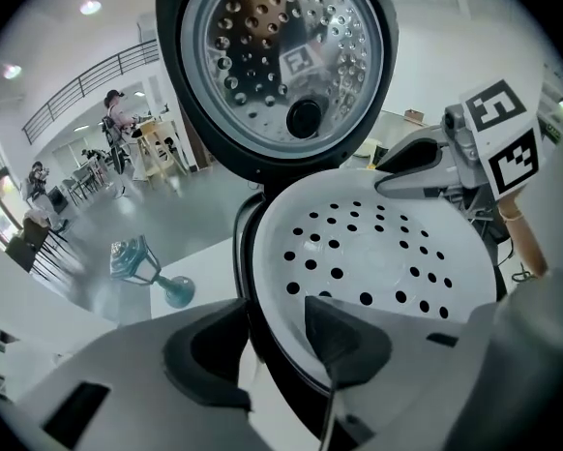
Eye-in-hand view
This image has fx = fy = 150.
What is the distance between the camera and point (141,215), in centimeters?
134.7 cm
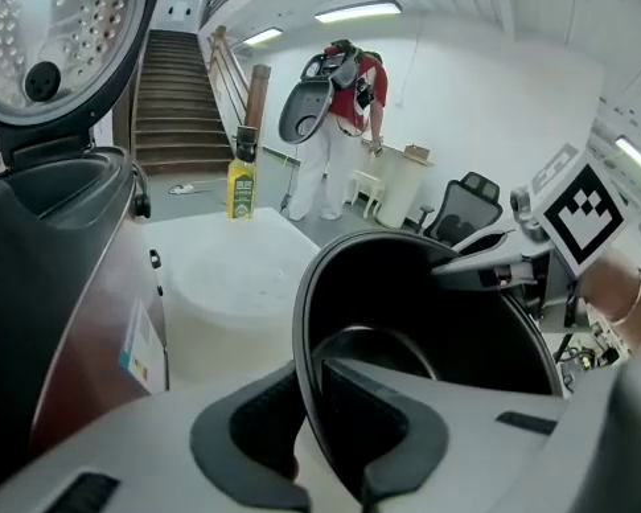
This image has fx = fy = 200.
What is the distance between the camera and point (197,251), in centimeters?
31.8 cm
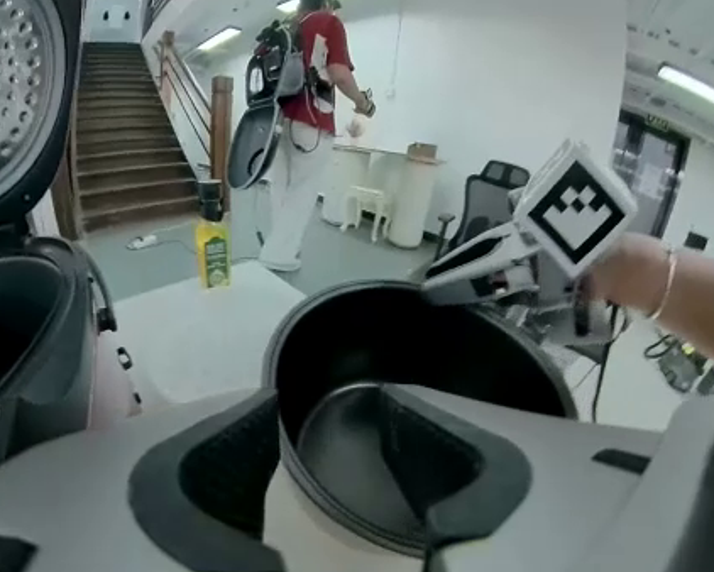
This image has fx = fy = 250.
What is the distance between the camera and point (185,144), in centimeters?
237.2 cm
